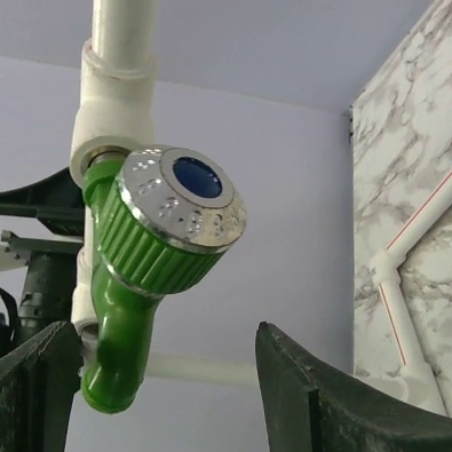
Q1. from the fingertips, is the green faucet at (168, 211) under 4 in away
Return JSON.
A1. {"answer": true}

